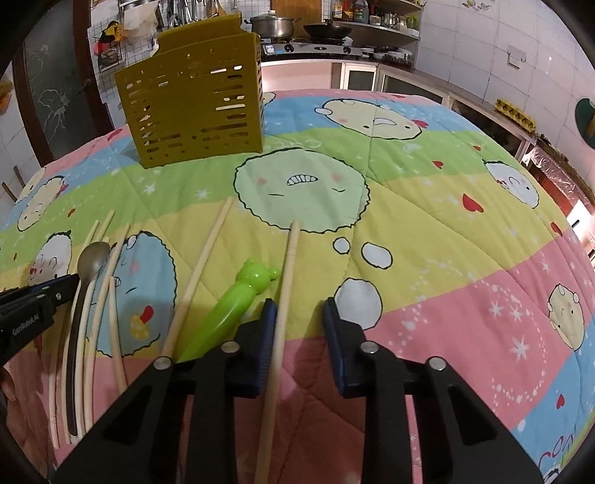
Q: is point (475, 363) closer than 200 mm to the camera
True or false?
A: true
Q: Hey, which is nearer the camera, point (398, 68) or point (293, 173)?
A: point (293, 173)
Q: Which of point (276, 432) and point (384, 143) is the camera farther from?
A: point (384, 143)
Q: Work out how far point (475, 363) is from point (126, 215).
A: 297 mm
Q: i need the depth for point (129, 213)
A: 171 mm
